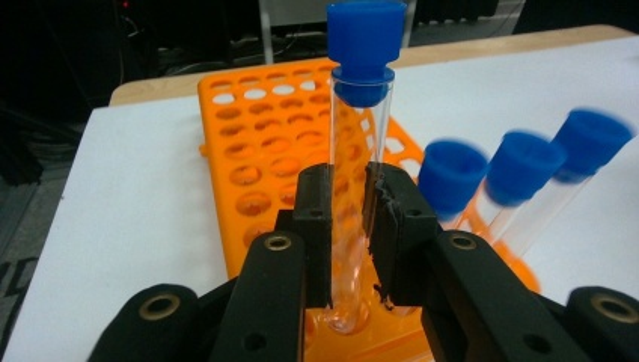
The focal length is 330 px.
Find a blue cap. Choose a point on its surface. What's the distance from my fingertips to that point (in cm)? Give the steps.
Where the fingertips would meet: at (347, 203), depth ≈ 11.4 cm
Blue cap: at (454, 169), depth ≈ 8.3 cm
Forward = object depth - fingertip depth = 8.3 - 11.4 = -3.1 cm
Right of the fingertips ≈ 2.5 cm
Down from the fingertips ≈ -1.0 cm
Total distance = sqrt(forward^2 + right^2 + down^2) = sqrt((-3.1)^2 + 2.5^2 + (-1.0)^2) = 4.1 cm
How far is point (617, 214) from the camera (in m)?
0.228
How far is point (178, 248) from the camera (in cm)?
20.6
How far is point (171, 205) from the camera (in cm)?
23.1
